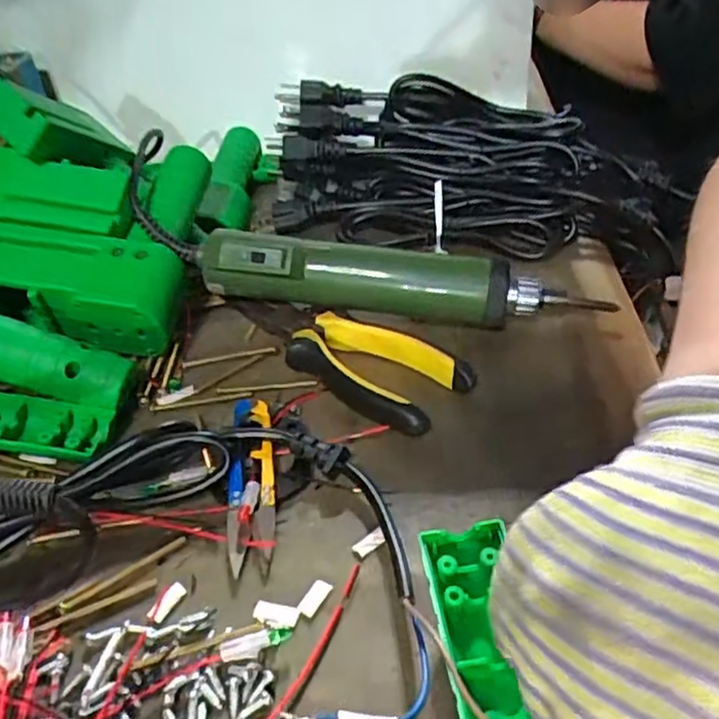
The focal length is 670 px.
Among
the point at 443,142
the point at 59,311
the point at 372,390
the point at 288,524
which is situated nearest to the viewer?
the point at 288,524

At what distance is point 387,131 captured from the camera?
21.28 inches

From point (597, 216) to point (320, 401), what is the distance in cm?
26.4

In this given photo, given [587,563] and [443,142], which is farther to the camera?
[443,142]

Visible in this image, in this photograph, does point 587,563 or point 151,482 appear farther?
point 151,482

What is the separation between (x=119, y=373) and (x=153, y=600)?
0.415 ft

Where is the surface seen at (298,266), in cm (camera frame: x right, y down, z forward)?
(-3.6, -5.4, 39.3)

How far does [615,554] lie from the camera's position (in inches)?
6.47

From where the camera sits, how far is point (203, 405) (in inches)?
14.85

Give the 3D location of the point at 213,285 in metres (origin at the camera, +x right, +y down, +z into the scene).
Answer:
(-0.088, -0.045, 0.403)

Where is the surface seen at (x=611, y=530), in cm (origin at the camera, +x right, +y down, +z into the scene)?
(6.4, 4.4, 17.1)

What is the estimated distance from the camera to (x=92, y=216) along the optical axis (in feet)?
1.310

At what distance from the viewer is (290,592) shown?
279mm

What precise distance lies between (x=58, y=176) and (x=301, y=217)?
0.591ft

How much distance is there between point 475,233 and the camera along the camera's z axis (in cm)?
48.3

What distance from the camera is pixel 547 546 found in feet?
0.585

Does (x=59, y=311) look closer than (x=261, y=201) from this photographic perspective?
Yes

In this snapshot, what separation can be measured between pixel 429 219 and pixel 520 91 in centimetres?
16.7

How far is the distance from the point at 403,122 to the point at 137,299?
10.60 inches

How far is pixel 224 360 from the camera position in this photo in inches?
15.90

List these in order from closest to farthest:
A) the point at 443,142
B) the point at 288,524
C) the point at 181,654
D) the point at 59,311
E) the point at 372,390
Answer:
1. the point at 181,654
2. the point at 288,524
3. the point at 372,390
4. the point at 59,311
5. the point at 443,142

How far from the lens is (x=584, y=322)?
409mm

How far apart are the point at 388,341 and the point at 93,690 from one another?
22.4 centimetres
